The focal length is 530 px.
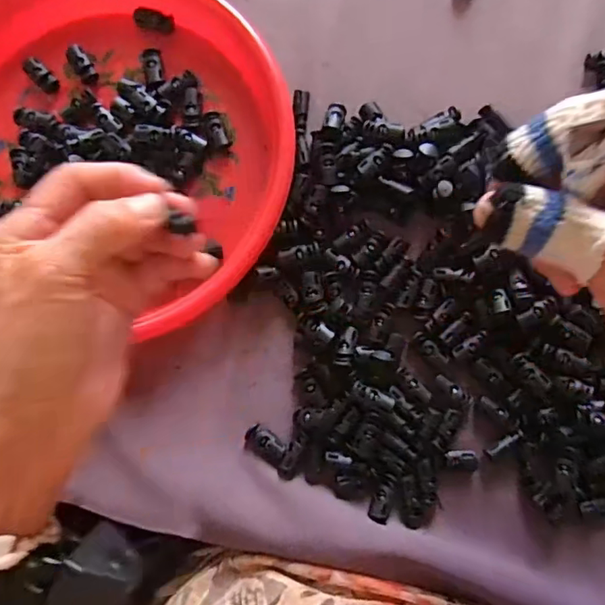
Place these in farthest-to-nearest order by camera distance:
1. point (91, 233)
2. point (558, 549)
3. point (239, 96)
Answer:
point (239, 96) > point (558, 549) > point (91, 233)

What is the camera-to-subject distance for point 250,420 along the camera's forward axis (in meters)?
0.355

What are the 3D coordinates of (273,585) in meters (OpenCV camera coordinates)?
(-0.018, 0.170, 0.325)

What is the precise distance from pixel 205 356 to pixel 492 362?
19.0 cm

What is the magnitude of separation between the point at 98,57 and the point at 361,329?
26.7 cm

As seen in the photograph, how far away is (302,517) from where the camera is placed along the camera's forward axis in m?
0.334

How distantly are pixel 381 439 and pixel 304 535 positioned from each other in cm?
7.5

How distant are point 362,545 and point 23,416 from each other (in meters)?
0.215

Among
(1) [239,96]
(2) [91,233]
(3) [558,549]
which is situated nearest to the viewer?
(2) [91,233]

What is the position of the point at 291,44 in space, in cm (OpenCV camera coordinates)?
(-0.8, -18.5, 37.5)

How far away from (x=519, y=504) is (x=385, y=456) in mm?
91

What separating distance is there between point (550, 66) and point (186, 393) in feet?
1.099

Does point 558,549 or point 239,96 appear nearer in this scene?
point 558,549

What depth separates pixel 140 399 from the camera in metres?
0.350

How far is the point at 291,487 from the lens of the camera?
0.341 metres

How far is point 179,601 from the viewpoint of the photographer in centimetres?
34.5

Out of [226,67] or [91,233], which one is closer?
[91,233]

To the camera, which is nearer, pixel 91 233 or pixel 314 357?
pixel 91 233

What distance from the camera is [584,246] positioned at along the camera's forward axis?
7.06 inches

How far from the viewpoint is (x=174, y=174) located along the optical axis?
358 millimetres

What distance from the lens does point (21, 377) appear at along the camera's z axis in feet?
0.672

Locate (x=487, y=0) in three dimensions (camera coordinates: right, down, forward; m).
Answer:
(0.132, -0.215, 0.369)

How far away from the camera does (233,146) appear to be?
373 millimetres
